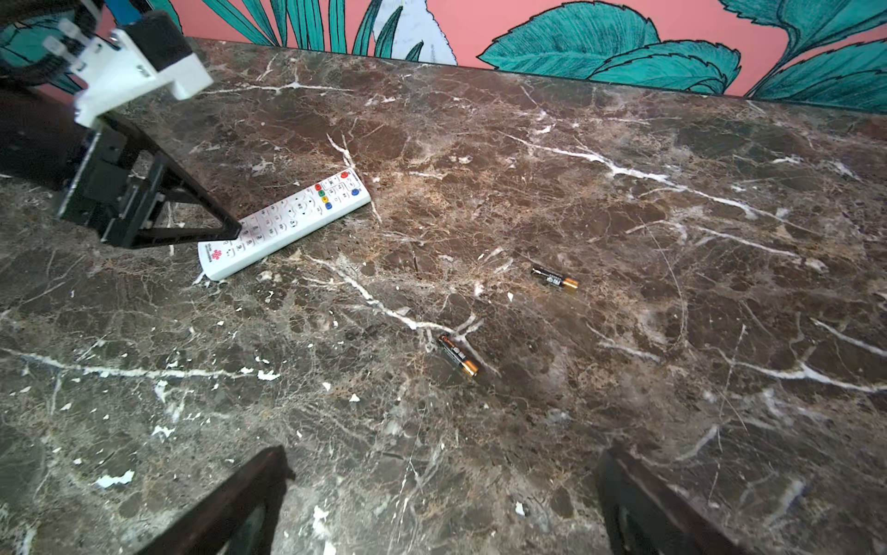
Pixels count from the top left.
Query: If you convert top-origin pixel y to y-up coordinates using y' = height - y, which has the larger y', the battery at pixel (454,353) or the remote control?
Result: the remote control
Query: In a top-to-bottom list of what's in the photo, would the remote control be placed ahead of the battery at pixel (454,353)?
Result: yes
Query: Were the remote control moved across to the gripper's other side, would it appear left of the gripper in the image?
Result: no
